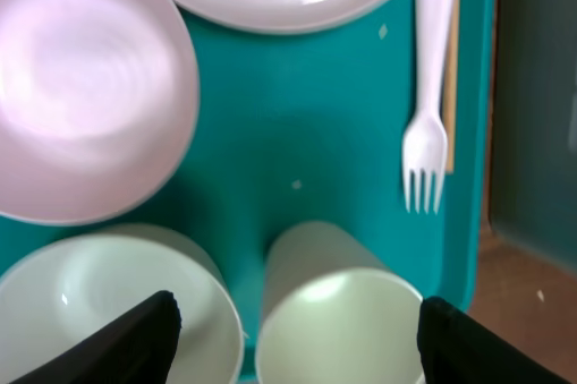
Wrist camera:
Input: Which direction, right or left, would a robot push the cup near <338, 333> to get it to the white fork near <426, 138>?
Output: right
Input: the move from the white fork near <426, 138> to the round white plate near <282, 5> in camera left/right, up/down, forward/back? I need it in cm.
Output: left by 8.2 centimetres, then up by 6.5 centimetres, then back by 2.6 centimetres
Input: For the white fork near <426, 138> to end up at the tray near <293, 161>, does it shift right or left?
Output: left
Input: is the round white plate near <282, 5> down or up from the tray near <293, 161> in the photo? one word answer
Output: up
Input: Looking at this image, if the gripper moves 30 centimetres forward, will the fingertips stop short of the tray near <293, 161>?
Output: no
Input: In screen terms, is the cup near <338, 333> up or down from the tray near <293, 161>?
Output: down
